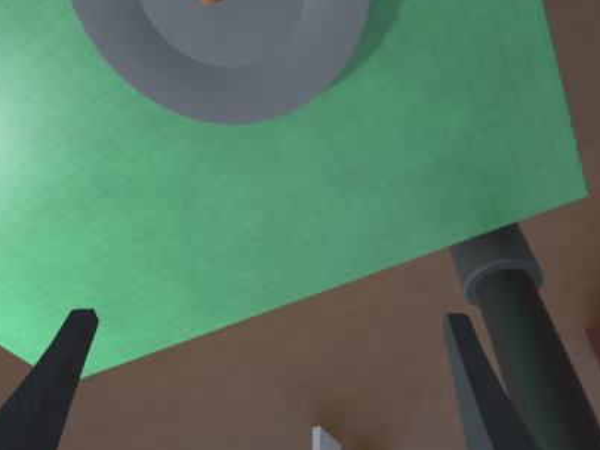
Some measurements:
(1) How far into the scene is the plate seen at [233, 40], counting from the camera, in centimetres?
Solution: 38.9
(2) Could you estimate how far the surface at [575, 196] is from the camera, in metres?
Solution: 0.491
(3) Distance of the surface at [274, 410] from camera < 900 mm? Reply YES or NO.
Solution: NO.
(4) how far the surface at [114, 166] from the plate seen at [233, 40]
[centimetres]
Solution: 18.3
